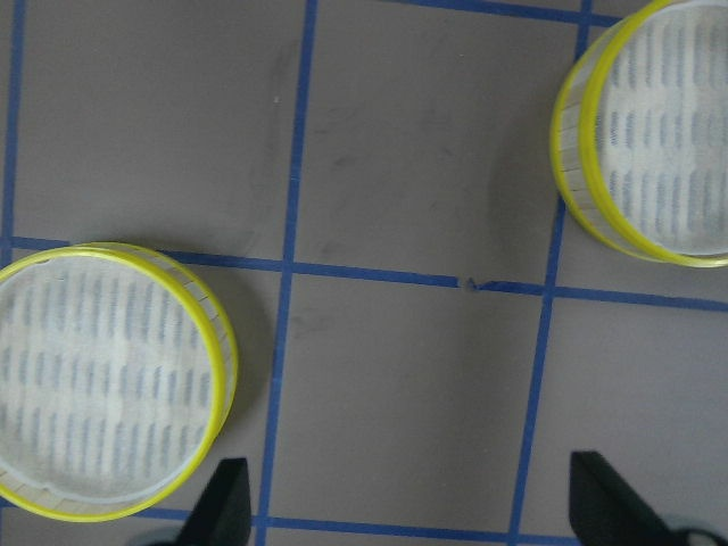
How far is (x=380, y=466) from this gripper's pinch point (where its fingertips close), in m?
0.353

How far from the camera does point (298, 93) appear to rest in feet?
1.487

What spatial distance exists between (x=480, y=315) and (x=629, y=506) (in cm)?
36.7

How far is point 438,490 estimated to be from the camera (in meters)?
0.494

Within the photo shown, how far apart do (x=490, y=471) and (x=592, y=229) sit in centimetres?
24.2

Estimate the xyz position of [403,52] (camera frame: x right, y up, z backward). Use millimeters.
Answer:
(28, 187, -453)

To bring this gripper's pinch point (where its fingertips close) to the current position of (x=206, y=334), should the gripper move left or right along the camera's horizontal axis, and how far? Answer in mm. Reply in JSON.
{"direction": "left", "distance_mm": 137}

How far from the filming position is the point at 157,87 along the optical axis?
0.448 meters

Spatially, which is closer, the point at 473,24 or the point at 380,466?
the point at 473,24

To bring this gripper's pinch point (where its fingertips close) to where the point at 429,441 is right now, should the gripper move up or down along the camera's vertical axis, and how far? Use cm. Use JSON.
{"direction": "down", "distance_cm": 10.0}

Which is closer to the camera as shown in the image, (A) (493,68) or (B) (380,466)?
(A) (493,68)

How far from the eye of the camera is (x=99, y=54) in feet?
1.455

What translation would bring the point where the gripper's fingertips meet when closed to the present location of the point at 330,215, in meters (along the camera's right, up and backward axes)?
(-0.046, 0.108, -0.305)

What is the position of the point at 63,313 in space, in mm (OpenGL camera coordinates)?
(-257, -37, -439)

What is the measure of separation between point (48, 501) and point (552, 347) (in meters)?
0.450

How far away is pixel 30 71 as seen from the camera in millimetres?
443

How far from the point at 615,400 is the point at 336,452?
26.6 centimetres

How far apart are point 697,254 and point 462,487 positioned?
296 millimetres

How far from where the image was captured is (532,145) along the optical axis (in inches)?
18.32

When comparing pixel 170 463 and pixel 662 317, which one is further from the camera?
pixel 662 317

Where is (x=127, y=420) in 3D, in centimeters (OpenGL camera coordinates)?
(-20.8, -12.9, -44.9)

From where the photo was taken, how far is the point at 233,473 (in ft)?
0.439

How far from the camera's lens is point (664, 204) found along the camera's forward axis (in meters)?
0.451

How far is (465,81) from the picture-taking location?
1.500ft

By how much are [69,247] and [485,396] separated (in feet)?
1.216
